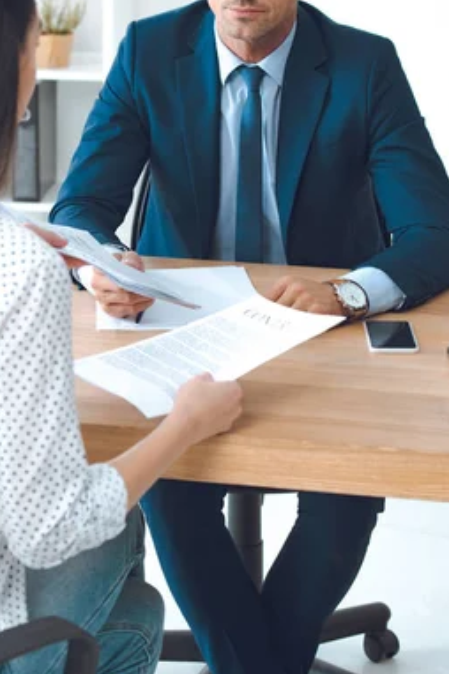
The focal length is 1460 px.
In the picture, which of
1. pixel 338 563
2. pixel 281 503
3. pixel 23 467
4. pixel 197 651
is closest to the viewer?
pixel 23 467

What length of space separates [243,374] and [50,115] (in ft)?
8.14

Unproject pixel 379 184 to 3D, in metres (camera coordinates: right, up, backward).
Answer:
(0.25, 0.25, -2.36)

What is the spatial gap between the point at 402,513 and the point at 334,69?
1236mm

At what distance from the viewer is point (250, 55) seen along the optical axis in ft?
7.76

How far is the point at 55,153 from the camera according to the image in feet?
13.7

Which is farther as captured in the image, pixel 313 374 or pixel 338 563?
pixel 338 563

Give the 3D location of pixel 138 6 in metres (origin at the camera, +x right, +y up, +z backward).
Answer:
(-0.24, 0.91, -3.99)

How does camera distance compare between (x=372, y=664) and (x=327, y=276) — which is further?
(x=372, y=664)

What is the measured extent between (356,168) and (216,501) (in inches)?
25.1

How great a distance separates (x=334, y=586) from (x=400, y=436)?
616 millimetres

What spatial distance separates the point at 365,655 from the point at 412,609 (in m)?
0.22

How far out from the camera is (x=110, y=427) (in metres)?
1.58

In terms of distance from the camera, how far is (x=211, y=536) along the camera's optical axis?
6.94 feet

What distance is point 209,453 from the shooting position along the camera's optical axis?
1.55 m

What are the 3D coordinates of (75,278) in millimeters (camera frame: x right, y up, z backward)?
(-215, 84, -2091)

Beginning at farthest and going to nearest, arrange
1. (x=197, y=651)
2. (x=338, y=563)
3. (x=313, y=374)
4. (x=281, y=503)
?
(x=281, y=503) > (x=197, y=651) > (x=338, y=563) > (x=313, y=374)

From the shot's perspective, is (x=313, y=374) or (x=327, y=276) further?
(x=327, y=276)

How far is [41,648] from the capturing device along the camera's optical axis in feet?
4.37

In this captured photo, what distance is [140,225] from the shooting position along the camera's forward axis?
2499 mm

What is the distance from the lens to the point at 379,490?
1523 mm

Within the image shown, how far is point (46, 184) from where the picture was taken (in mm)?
4036

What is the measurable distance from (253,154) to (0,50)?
1072 millimetres
